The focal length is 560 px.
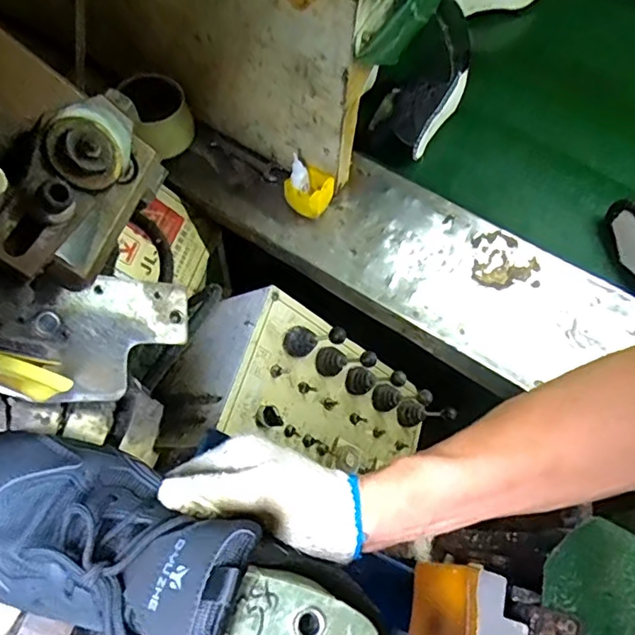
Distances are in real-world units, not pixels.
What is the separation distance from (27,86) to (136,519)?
0.829 ft

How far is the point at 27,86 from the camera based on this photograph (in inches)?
12.44

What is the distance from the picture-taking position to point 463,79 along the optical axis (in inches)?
39.57

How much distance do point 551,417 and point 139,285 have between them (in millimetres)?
289

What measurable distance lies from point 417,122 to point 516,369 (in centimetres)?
47.5

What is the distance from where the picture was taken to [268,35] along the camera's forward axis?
71.7 cm

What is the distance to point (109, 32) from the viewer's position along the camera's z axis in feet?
3.173

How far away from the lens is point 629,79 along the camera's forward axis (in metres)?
1.173

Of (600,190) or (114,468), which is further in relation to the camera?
(600,190)

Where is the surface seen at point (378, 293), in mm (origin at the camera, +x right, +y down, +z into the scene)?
(92, -36, 839)

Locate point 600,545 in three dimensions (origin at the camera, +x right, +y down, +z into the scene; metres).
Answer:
(0.211, 0.169, 0.413)

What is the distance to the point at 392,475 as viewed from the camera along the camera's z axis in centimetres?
35.3

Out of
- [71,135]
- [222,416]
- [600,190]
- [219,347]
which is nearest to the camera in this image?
[71,135]

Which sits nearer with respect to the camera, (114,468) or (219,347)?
(114,468)

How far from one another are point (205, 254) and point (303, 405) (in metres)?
0.346

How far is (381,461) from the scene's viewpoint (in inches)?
31.08

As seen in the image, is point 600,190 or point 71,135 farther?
point 600,190

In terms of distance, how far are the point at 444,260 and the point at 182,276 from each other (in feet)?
1.383

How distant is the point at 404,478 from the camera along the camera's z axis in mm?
352

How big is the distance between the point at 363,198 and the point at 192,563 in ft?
2.406

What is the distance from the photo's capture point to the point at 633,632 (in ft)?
1.323

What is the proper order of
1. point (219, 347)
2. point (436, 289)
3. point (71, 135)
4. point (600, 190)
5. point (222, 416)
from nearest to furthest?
1. point (71, 135)
2. point (222, 416)
3. point (219, 347)
4. point (436, 289)
5. point (600, 190)

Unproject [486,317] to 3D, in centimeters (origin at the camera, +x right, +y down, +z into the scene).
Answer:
(25.4, 0.1, 83.3)
